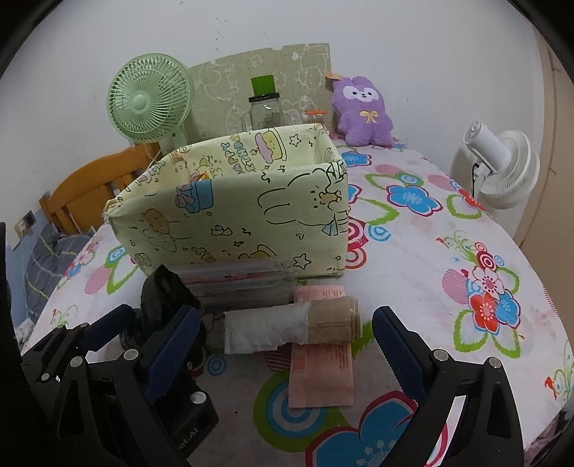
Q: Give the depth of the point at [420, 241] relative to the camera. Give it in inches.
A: 7.7 in
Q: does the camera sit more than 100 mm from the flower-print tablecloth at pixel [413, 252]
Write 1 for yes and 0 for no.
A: 1
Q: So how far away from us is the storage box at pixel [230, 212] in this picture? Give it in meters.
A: 0.138 m
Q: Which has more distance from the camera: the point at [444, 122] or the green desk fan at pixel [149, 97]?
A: The point at [444, 122]
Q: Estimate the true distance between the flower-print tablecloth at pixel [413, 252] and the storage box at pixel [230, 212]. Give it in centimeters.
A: 16.8 cm
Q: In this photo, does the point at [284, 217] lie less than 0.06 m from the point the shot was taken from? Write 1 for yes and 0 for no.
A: 0
